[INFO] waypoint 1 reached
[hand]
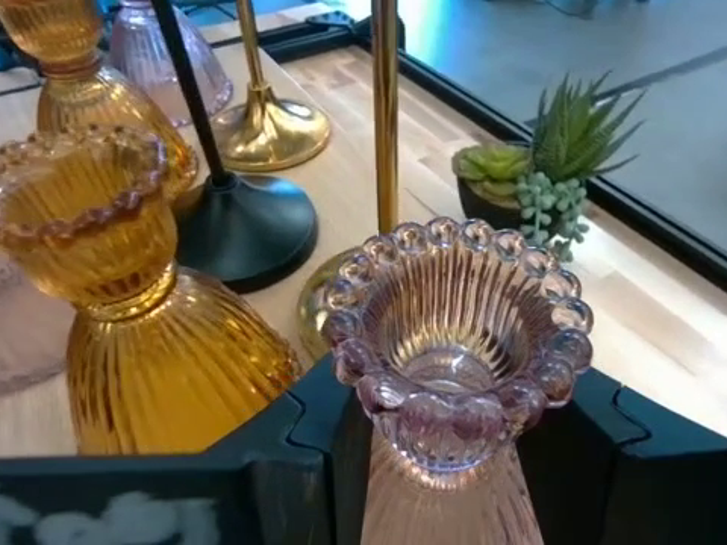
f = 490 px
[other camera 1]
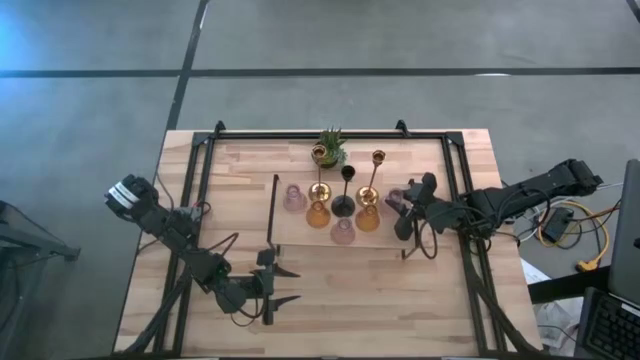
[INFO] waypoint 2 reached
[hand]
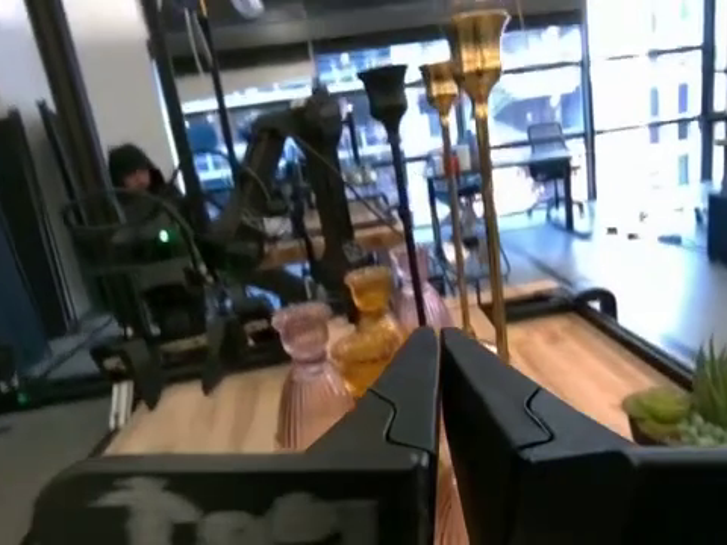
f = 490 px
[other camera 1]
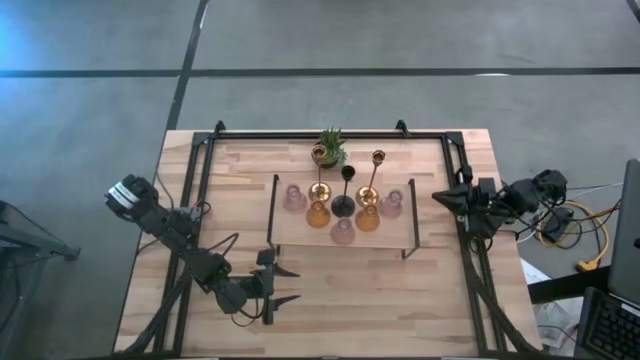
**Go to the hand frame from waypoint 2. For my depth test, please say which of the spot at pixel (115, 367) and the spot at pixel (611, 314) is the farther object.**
spot at pixel (611, 314)

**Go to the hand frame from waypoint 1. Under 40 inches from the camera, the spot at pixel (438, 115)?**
Yes

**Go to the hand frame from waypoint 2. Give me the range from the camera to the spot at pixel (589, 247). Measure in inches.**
163.5

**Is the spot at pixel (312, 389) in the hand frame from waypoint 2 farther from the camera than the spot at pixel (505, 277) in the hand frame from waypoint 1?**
Yes

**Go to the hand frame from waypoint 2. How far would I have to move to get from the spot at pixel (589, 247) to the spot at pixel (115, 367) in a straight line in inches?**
167.9

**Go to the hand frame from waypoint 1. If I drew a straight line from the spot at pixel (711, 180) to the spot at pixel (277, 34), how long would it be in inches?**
71.7

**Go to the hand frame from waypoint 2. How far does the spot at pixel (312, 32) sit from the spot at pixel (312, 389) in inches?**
177.1

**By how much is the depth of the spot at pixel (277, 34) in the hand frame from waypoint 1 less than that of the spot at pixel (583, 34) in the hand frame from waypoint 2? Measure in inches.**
150.8

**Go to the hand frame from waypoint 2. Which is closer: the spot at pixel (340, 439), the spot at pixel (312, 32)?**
spot at pixel (340, 439)

